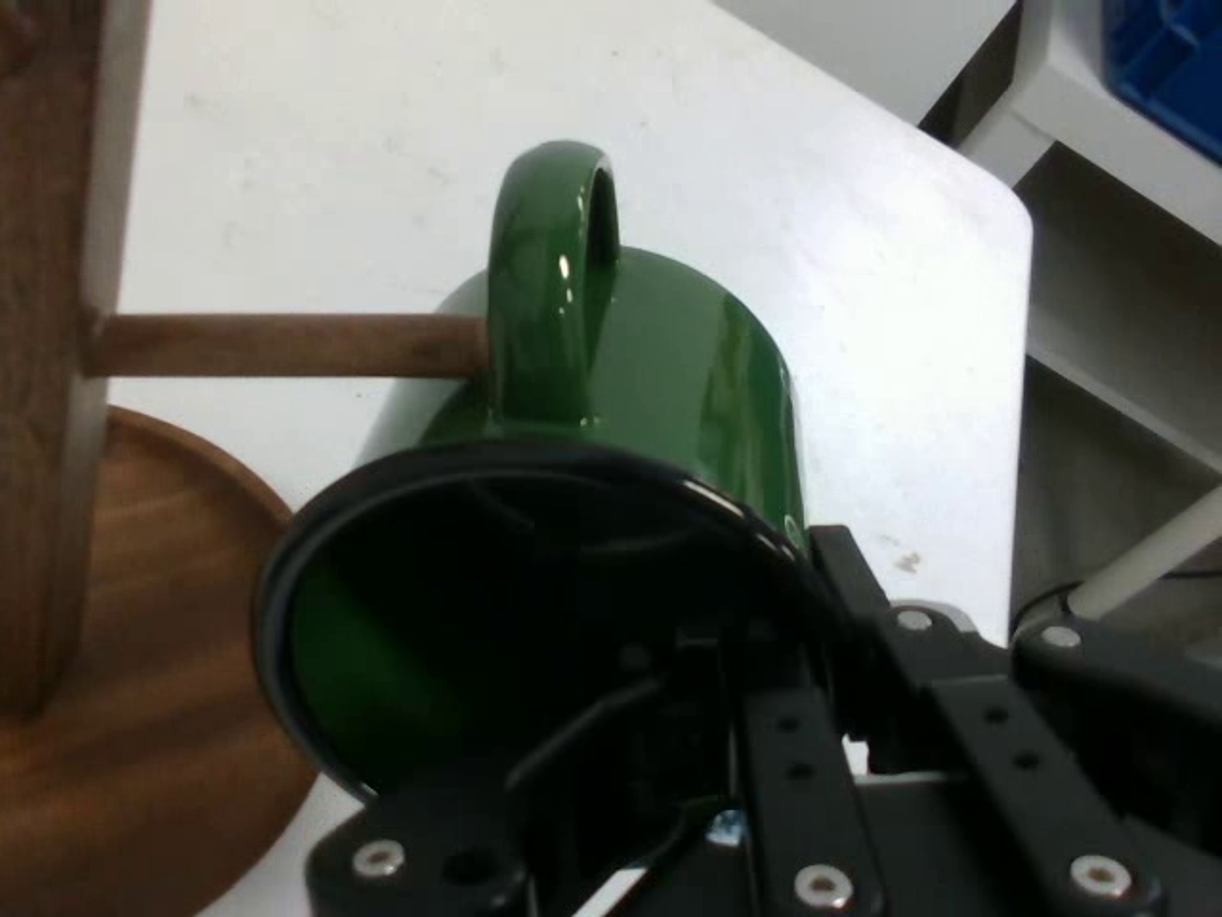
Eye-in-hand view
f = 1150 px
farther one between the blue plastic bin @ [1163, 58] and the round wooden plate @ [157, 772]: the blue plastic bin
